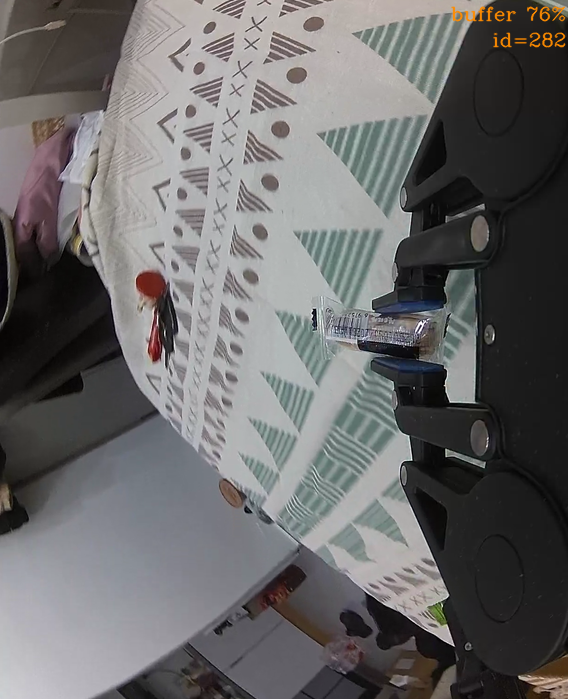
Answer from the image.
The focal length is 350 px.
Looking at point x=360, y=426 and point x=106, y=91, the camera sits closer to point x=360, y=426.
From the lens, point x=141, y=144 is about 35 cm away.
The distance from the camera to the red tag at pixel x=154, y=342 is 50 cm.
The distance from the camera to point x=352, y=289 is 26 cm.
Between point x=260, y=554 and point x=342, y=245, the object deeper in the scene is point x=260, y=554.
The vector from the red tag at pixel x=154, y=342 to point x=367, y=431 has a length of 34 cm.
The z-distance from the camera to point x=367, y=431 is 31 cm.
